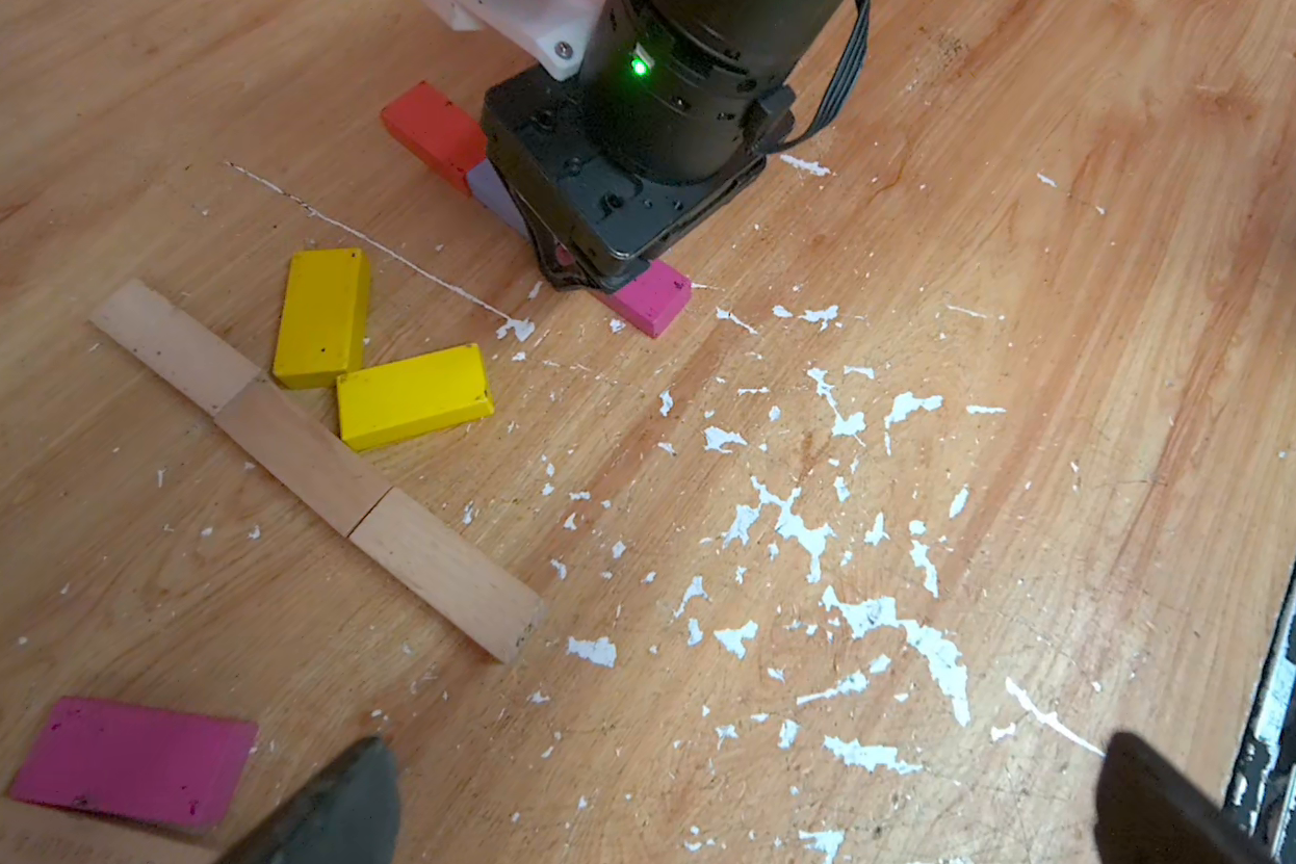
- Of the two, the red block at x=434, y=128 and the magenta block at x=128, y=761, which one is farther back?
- the red block
